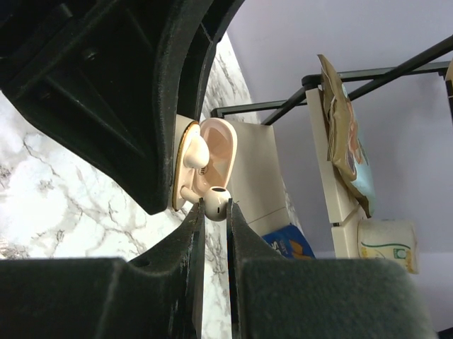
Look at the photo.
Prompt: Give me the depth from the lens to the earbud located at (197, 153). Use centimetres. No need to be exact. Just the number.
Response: 13

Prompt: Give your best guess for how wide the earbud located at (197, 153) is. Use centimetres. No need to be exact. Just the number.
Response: 1

